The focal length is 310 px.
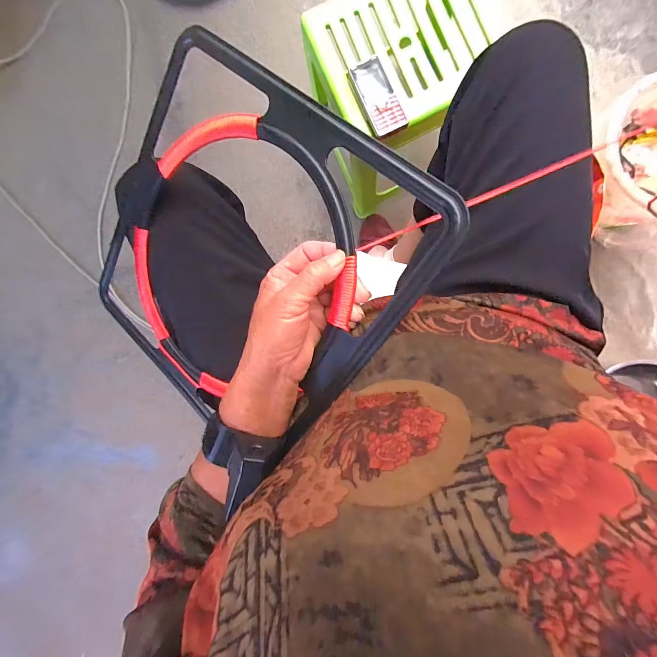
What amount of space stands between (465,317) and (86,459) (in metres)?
1.524

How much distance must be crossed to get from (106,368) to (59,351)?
14.6cm

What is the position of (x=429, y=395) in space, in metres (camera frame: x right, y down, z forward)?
(0.066, 0.044, 0.205)

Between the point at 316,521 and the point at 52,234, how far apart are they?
1.224 meters

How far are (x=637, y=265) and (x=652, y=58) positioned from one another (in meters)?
0.456

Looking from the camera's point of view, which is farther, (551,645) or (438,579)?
(438,579)

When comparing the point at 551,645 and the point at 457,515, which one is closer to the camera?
the point at 551,645

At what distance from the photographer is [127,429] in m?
1.241

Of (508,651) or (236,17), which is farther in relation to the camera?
(236,17)

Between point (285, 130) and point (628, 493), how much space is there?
0.312 m

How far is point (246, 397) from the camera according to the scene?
0.841 feet

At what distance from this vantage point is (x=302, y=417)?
0.298 m

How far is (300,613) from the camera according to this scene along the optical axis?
0.449 ft

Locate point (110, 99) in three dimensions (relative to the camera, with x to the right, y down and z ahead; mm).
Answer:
(-640, -674, 921)

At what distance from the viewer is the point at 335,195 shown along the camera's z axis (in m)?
0.252

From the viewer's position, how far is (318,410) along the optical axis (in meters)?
0.284

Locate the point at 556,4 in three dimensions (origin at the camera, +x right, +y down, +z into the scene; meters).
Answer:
(0.515, -0.730, 0.706)

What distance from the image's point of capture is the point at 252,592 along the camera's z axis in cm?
15.9

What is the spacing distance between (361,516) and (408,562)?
0.030m

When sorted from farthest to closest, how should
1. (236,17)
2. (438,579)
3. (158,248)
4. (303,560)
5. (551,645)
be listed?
(236,17), (158,248), (303,560), (438,579), (551,645)

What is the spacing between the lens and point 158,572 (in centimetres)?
25.7

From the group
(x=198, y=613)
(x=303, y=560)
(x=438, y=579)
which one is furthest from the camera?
(x=198, y=613)

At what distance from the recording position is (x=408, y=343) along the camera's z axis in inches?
9.30
